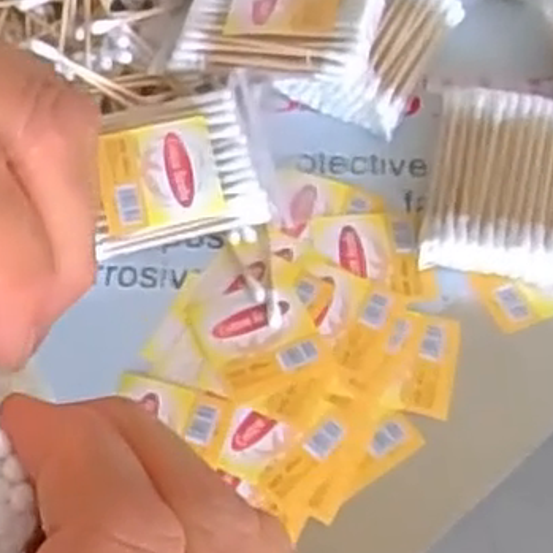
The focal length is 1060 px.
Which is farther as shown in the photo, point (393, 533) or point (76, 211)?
point (393, 533)

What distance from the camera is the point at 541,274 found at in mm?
391

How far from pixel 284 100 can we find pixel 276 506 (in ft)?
0.570

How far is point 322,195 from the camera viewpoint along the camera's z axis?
1.351 ft

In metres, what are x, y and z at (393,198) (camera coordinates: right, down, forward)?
(0.045, -0.030, 0.416)

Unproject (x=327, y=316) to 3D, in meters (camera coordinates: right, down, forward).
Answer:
(0.018, 0.014, 0.384)

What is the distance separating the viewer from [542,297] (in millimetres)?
395

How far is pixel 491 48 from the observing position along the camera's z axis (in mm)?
452

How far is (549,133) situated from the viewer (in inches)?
16.10

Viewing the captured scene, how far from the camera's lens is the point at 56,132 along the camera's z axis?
177 millimetres

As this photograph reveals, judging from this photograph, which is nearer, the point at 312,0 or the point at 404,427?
the point at 404,427

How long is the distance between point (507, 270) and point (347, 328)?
0.062m

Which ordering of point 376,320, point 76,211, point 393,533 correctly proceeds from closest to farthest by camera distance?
point 76,211 → point 393,533 → point 376,320

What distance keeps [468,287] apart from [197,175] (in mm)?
108

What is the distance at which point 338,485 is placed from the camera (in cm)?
35.5

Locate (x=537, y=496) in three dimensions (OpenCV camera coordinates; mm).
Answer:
(194, 164, 805)

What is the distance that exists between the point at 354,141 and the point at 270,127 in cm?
3.5

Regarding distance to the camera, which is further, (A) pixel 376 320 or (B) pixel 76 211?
(A) pixel 376 320

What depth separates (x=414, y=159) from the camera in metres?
0.427

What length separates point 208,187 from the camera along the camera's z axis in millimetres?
387

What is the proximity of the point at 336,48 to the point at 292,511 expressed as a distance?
0.566 ft

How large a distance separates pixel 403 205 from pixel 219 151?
0.076 metres

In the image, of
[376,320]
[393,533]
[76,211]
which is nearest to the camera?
[76,211]
